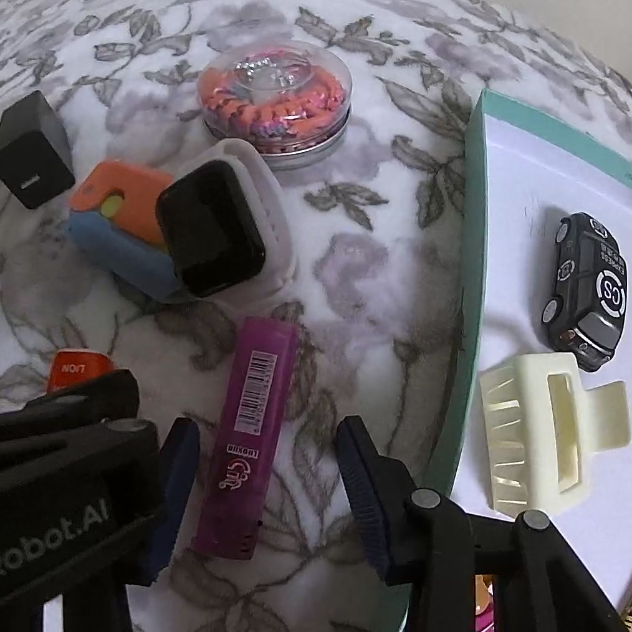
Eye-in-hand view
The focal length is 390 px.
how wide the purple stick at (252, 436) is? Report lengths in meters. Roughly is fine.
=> 0.02 meters.
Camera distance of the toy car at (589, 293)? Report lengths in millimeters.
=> 103 millimeters.
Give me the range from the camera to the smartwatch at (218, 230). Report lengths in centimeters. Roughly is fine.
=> 11 centimeters.
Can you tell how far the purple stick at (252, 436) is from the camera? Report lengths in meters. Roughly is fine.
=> 0.12 meters.
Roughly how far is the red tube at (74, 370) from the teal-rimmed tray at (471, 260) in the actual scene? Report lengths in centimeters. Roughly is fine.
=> 14 centimeters.
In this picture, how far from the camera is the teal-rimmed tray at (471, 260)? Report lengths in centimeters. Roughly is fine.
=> 12 centimeters.
